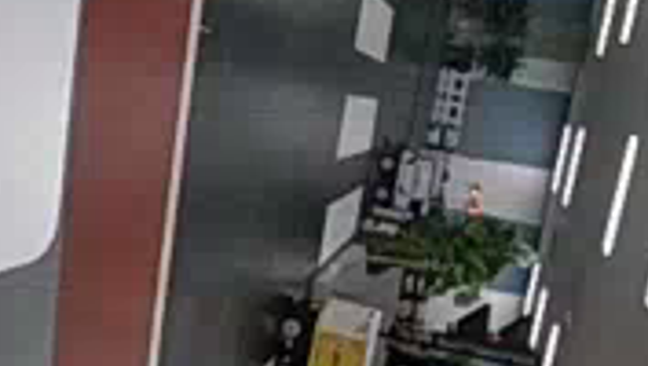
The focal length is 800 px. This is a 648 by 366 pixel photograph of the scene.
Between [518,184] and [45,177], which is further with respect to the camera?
[518,184]

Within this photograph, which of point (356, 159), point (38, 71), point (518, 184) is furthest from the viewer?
point (518, 184)

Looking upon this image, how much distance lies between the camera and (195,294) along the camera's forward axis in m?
3.76

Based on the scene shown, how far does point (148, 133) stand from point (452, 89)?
11.96 metres

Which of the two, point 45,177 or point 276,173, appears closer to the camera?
point 45,177

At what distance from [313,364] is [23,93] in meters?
5.23

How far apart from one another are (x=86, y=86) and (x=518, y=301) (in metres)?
11.93

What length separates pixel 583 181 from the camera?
37.009ft

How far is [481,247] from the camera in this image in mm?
9525

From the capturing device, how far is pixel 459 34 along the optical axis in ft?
47.38

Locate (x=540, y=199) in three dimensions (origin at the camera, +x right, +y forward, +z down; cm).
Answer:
(383.7, 1452.4, 32.3)

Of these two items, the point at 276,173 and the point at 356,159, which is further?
the point at 356,159

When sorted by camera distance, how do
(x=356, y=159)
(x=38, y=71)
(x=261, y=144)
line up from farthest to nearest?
(x=356, y=159), (x=261, y=144), (x=38, y=71)

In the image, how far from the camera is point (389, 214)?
9732mm

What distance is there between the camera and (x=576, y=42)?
14.29 metres

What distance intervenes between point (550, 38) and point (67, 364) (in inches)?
512.05

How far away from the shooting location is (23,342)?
7.418ft

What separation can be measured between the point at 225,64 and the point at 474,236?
6.38 meters

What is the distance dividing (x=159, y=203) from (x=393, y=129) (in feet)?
23.89

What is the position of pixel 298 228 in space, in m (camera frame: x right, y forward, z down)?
(-0.199, 5.903, 0.346)

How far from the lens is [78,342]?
2.68m

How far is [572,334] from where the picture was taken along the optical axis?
31.440ft

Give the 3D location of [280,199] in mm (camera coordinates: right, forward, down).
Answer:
(-291, 5143, 113)
